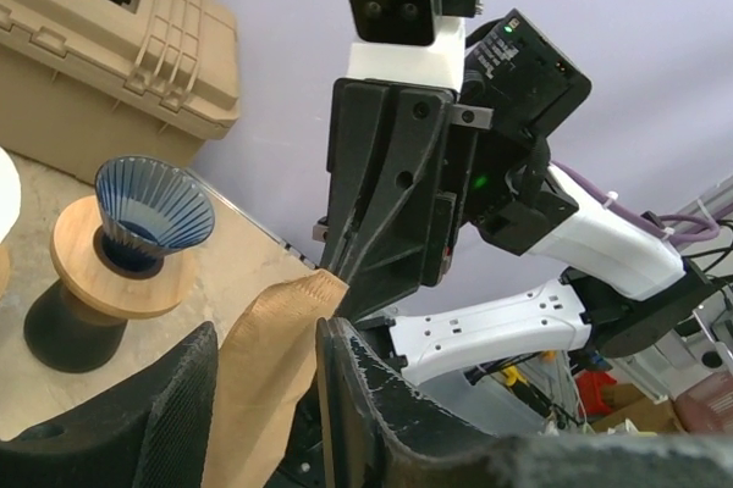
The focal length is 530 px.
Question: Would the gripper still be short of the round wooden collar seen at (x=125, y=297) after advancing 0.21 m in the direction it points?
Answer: No

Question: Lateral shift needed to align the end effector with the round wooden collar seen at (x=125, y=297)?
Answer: Left 12.9 cm

